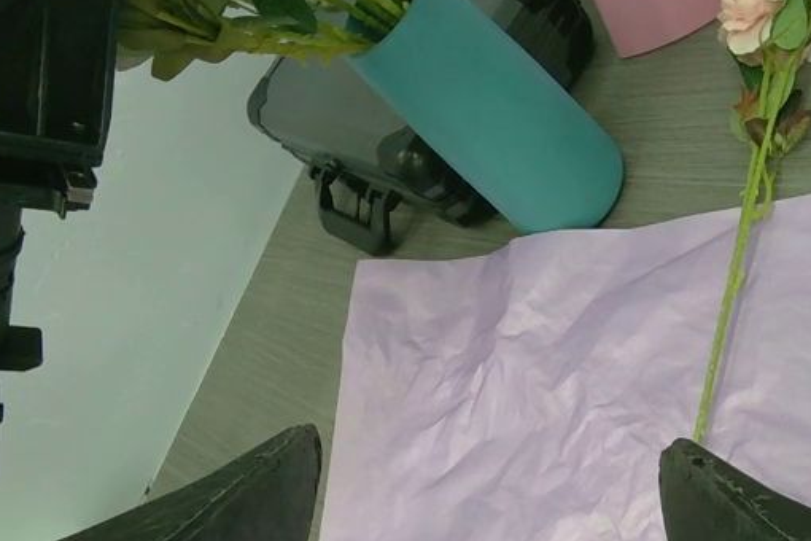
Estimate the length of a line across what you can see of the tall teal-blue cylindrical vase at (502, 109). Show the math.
Real size: about 8.8 cm
Edges: (448, 164), (543, 69)
Apparent size = sqrt((543 - 448)^2 + (164 - 69)^2) = 134 px
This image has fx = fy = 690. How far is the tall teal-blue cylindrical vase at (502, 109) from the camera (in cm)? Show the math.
Depth = focal length * real size / apparent size = 690 * 8.8 / 134 = 45.3 cm
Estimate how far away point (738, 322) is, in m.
0.430
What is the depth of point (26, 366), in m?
0.355
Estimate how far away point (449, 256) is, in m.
0.623
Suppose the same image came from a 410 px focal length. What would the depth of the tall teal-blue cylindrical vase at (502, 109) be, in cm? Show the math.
Depth = focal length * real size / apparent size = 410 * 8.8 / 134 = 26.9 cm
